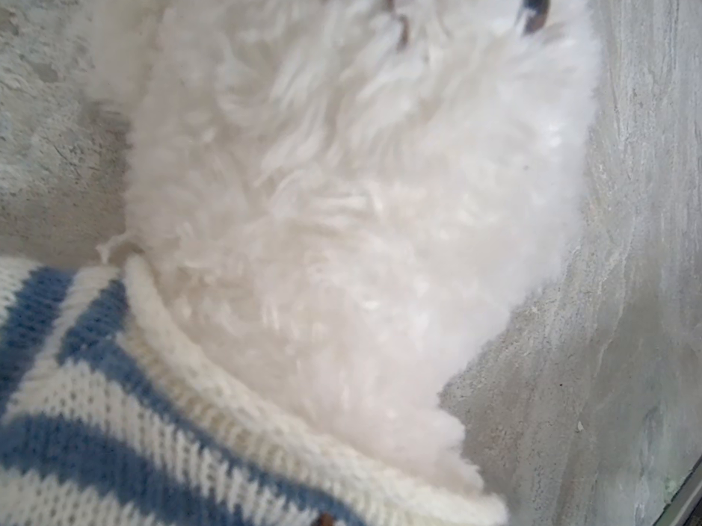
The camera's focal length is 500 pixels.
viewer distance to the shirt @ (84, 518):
67 millimetres
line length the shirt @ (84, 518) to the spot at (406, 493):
52 millimetres
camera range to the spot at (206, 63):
89 millimetres
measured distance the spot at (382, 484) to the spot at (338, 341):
24 millimetres
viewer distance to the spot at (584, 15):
115 millimetres
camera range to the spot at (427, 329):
94 millimetres
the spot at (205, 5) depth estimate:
90 millimetres
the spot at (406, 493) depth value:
82 millimetres
